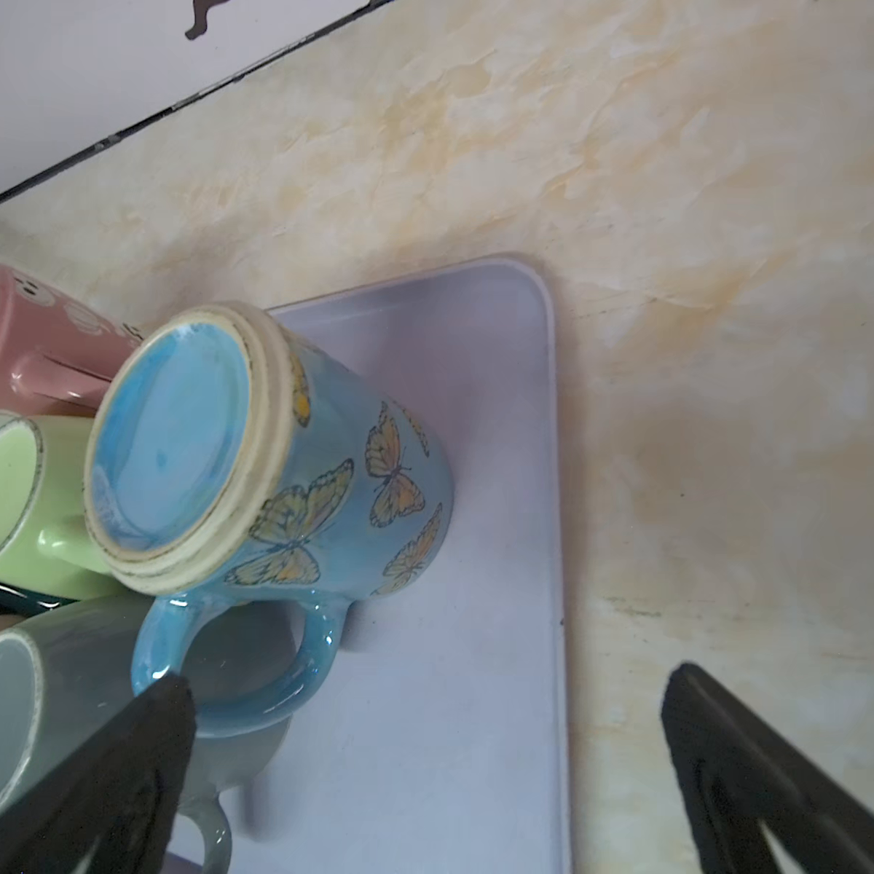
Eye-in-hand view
Q1. Which way and how far, on each of its three axes, should the hand travel to reach the blue iridescent mug seen at (x=269, y=481)?
A1. 43 millimeters left, 18 millimeters up and 45 millimeters forward

Q2. What left-right and up-down translation of the end effector aligns it with the pink mug seen at (x=12, y=350), leaving depth alone?
A2. 189 millimeters left and 16 millimeters up

Q3. Does the TCP fall short of the pale green mug seen at (x=22, y=541) after 40 millimeters along its heading? Return a boolean.
A3. true

Q4. Robot, how far forward along the gripper's pointing direction is the pink mug seen at (x=12, y=350) from your fingertips?
A4. roughly 145 millimeters

Q5. I'm aiming for the pale green mug seen at (x=22, y=541): left or right from here?
A5. left

